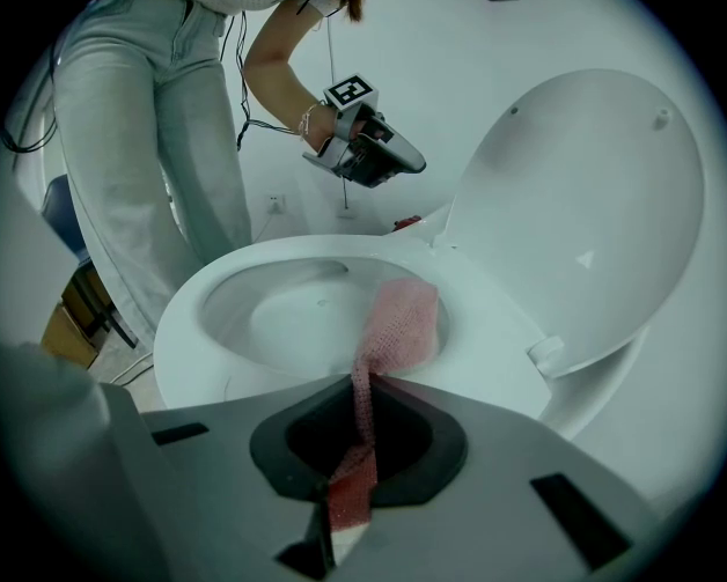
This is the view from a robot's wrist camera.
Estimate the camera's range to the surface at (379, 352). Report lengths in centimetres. 10.9
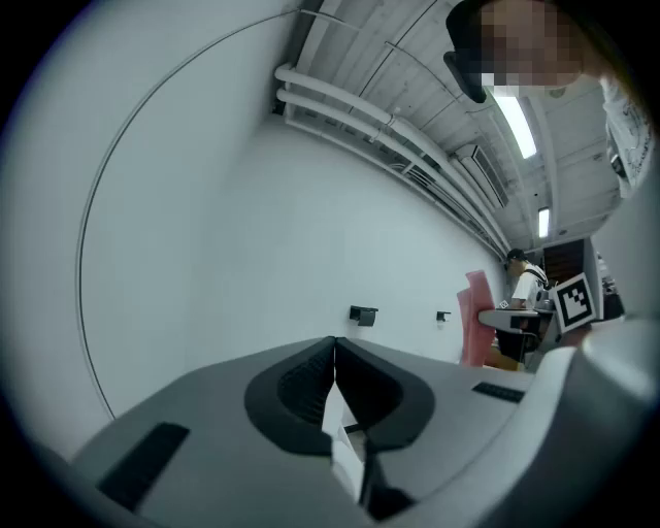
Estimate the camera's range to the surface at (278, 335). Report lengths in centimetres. 86.6
